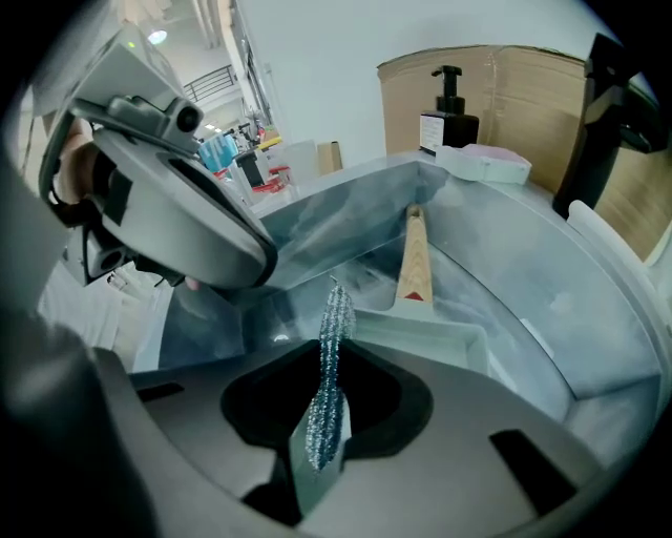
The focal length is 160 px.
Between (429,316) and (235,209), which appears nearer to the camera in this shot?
(235,209)

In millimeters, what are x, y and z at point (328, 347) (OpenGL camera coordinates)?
(-5, -57, -102)

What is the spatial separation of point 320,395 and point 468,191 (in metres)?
0.257

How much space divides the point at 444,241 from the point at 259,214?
0.265m

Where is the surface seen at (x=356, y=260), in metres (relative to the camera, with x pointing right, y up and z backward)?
(0.036, 0.007, -0.264)

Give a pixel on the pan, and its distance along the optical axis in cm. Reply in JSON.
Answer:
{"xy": [419, 336], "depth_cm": 16.0}

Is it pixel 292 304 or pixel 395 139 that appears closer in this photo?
pixel 292 304

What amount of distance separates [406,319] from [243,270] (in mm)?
152

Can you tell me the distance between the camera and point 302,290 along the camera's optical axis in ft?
0.782

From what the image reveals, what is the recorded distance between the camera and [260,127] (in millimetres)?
2631

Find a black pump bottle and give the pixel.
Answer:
(445,111)

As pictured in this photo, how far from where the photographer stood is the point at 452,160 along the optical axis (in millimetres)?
138

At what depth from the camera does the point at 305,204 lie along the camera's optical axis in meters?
0.170

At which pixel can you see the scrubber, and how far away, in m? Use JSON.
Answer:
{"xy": [331, 367], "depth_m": 0.098}

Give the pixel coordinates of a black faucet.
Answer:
[615, 105]

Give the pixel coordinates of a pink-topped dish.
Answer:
[483, 158]

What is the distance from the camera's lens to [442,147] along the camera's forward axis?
148 mm

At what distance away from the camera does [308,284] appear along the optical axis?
9.66 inches

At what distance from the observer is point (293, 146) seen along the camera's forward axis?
0.750 meters

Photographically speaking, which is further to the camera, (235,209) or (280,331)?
(280,331)

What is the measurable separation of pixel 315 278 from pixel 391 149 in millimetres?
437

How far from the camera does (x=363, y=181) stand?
18.2cm
